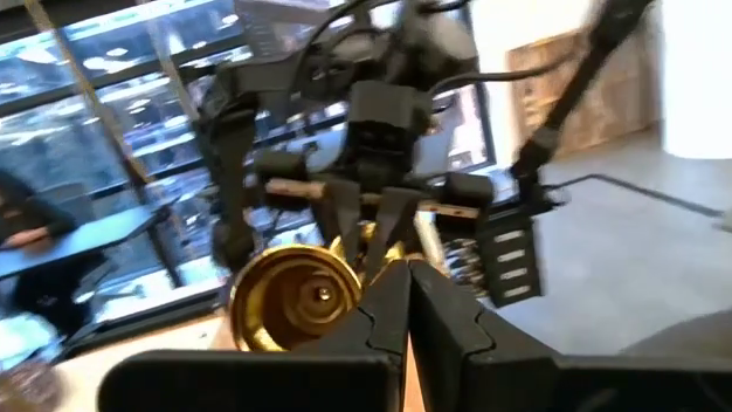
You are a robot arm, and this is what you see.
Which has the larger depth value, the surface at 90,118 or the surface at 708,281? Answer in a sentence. From the camera's viewpoint, the farther of the surface at 90,118 and the surface at 708,281 is the surface at 90,118.
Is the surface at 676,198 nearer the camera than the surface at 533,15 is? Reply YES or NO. YES.
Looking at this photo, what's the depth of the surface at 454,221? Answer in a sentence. The distance from the camera to the surface at 454,221 is 1.1 feet.
